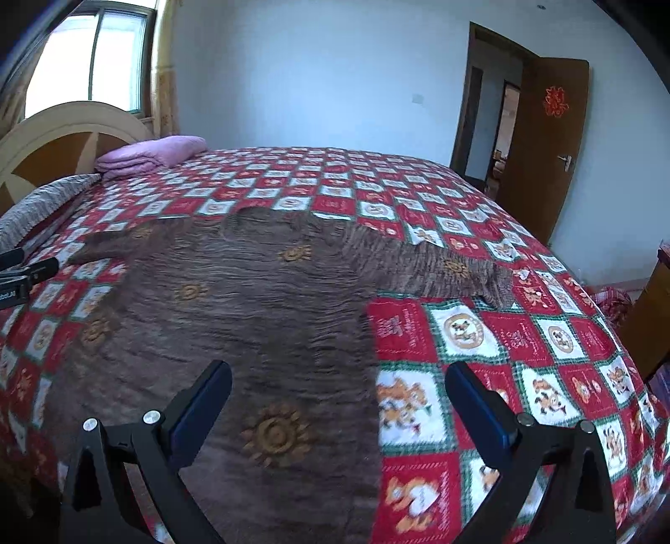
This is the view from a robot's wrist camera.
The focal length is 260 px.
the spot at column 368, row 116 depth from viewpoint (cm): 187.3
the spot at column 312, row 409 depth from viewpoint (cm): 20.6
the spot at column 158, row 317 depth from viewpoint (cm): 27.0
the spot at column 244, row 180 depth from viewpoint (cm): 72.7
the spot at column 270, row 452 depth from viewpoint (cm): 17.4
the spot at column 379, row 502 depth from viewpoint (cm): 15.3
